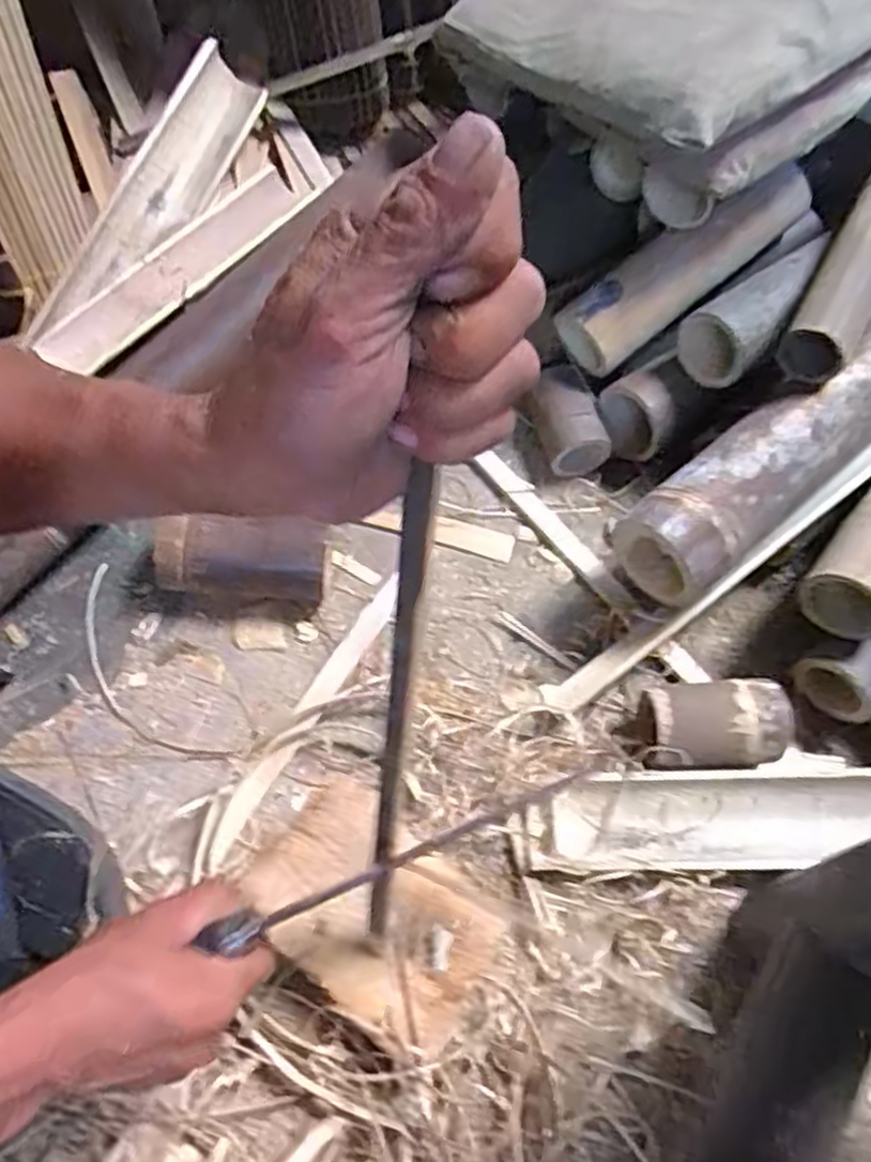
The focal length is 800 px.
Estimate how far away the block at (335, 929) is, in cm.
54.5
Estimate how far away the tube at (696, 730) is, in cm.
60.9
